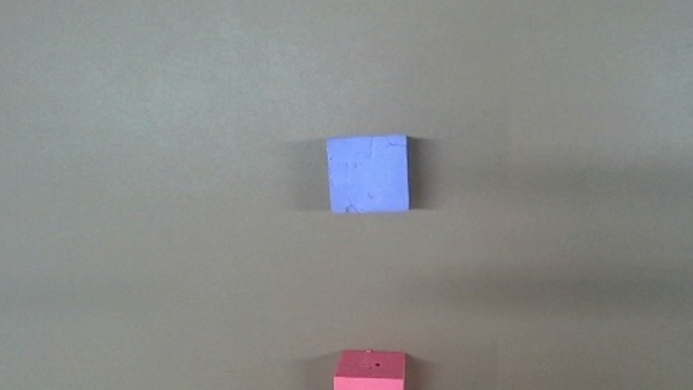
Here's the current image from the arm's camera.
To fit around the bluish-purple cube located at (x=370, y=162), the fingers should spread 6.1 cm.
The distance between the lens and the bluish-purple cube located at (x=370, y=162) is 44.2 cm.
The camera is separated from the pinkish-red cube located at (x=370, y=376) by 49.8 cm.
